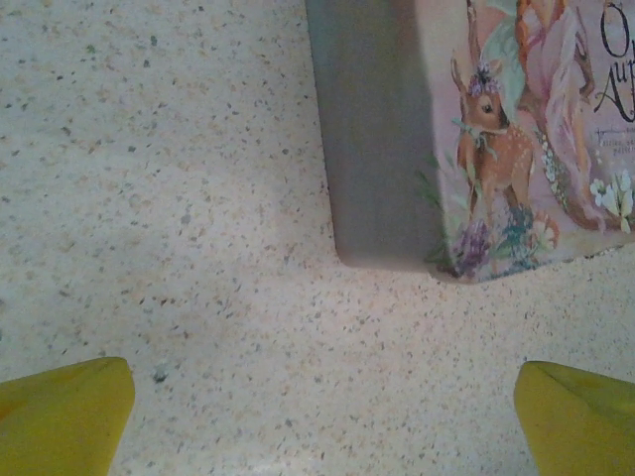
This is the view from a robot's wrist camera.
the spot at (489, 342) distance to camera (centimeters)	27
the spot at (102, 27) distance to camera (centimeters)	17
the spot at (558, 417) distance to camera (centimeters)	8
the spot at (373, 287) distance to camera (centimeters)	23
the spot at (609, 421) distance to camera (centimeters)	6
